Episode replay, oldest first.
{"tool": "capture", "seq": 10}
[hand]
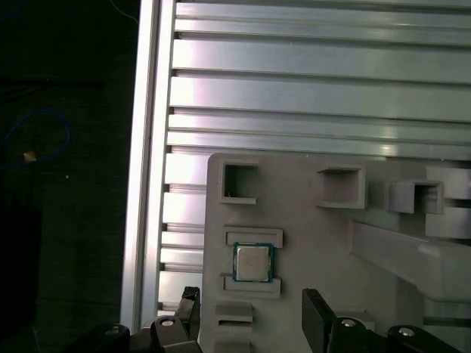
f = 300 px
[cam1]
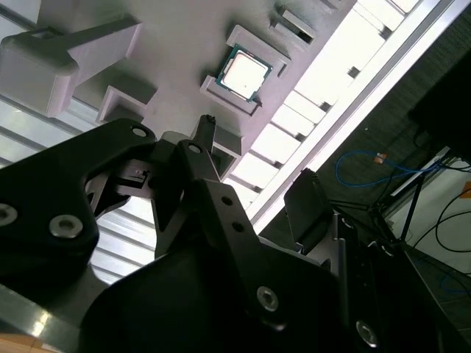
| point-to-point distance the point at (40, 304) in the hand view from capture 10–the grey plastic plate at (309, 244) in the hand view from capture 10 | 125.5 cm |
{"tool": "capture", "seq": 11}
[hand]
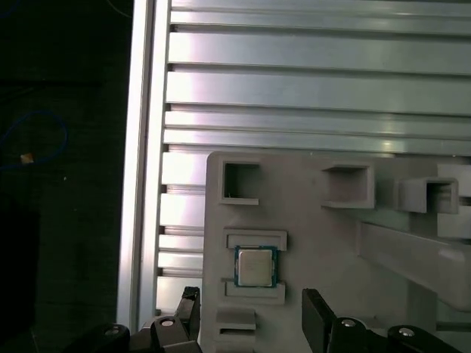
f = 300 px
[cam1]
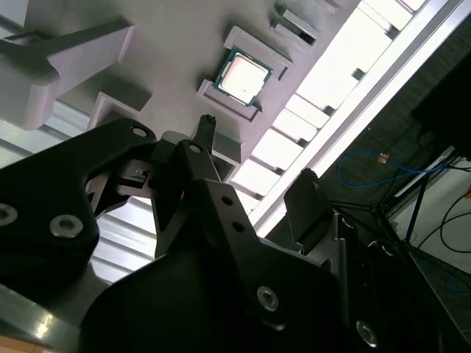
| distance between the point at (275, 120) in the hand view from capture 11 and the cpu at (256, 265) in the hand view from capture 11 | 13.7 cm |
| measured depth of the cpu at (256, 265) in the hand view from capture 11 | 26.3 cm |
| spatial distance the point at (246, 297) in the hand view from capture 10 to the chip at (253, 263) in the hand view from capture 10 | 3.9 cm |
